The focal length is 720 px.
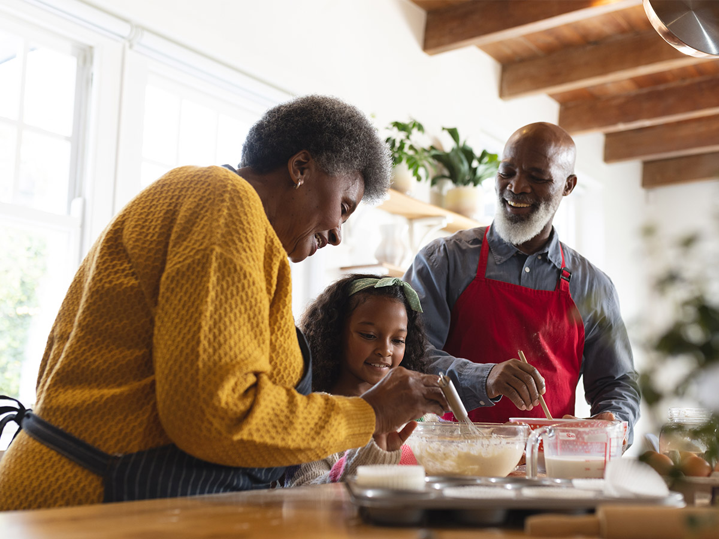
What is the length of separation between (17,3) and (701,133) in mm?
4971

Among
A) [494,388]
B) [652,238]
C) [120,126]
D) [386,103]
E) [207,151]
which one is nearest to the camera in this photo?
[652,238]

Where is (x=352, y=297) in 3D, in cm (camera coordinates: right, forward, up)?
(-2, 209, -8)

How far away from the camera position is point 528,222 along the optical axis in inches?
89.0

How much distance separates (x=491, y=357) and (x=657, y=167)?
16.6 feet

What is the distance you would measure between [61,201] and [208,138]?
29.4 inches

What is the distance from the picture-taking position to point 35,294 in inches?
98.5

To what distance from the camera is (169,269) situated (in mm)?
924

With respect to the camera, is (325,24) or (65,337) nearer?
(65,337)

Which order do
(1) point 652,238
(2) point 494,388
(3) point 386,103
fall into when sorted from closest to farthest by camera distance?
1. (1) point 652,238
2. (2) point 494,388
3. (3) point 386,103

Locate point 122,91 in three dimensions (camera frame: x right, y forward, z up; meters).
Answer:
(-0.86, 2.63, 0.65)

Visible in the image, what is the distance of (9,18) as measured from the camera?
2375 mm

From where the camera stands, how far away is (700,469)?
0.97 meters

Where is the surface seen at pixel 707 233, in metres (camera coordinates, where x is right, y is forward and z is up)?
(0.23, 0.48, 0.02)

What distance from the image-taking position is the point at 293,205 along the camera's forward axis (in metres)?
1.32

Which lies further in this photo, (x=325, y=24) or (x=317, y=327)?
(x=325, y=24)

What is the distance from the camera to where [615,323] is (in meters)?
2.09

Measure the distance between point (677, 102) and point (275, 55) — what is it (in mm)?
3228

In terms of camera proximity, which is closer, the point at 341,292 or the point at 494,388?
the point at 494,388

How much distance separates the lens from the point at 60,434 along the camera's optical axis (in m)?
0.92

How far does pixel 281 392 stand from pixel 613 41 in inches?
164

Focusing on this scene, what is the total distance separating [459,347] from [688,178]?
16.1ft

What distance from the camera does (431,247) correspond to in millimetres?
2314
